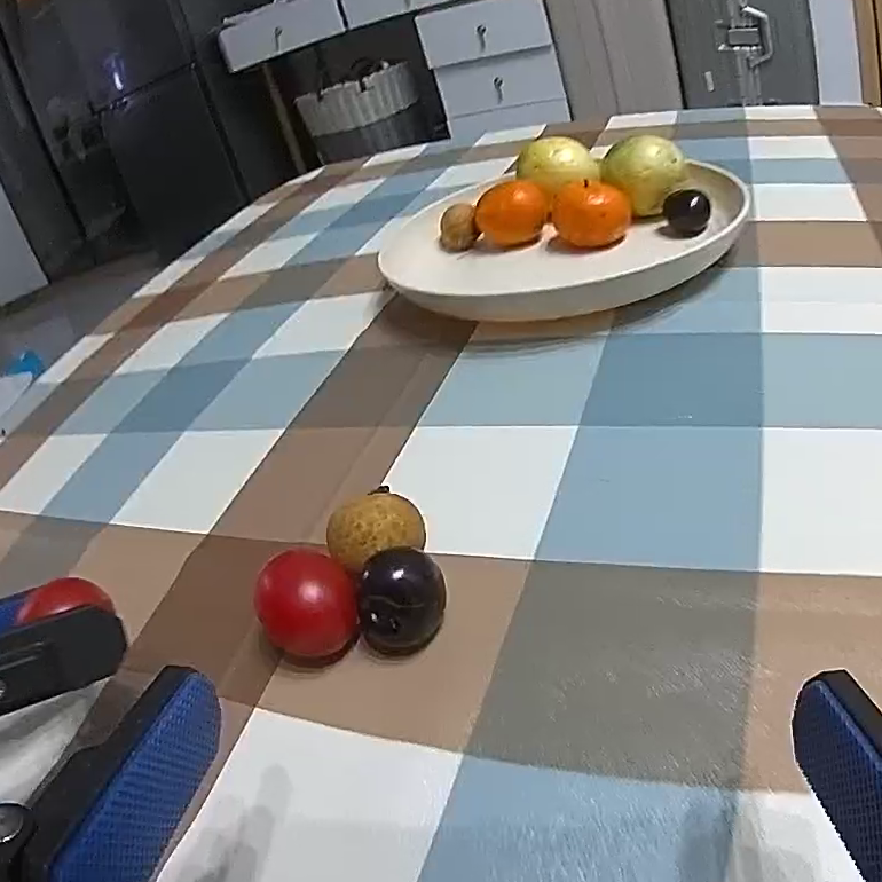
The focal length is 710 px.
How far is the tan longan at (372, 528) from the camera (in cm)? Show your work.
True size ≈ 2.9 cm
Edge pixels: (326, 544), (419, 512)
Size in the image = √((419 − 326)² + (544 − 512)²) = 98 px
Depth = focal length × true size ÷ size in the image = 710 × 2.9 ÷ 98 = 21.0 cm
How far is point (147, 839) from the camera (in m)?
0.080
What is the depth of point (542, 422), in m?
0.258
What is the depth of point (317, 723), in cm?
17.8
